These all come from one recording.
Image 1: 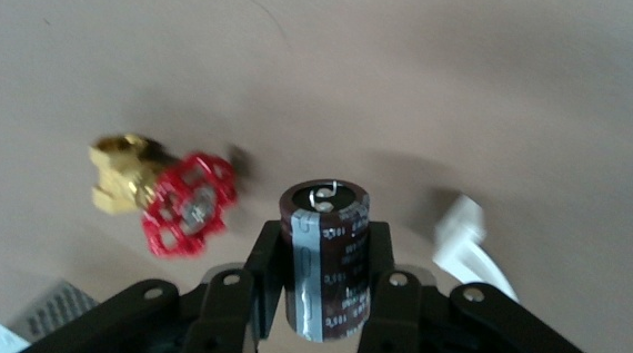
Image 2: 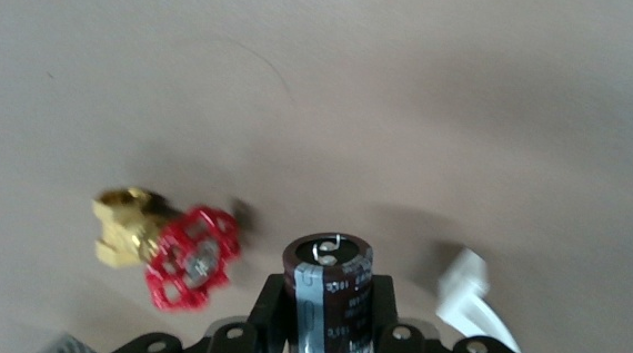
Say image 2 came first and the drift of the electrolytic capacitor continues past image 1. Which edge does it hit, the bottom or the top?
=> the top
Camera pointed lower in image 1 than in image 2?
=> yes
